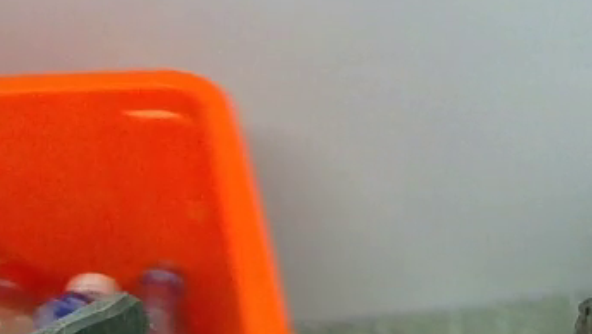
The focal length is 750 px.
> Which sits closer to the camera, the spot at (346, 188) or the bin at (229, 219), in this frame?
The bin at (229, 219).
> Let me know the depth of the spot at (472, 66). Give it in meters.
0.639 m.
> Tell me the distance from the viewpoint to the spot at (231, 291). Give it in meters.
0.382 m.
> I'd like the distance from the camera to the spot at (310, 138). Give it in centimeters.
66.4 cm.
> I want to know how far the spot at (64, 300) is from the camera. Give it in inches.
19.1 in.
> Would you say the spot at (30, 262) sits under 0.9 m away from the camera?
Yes.
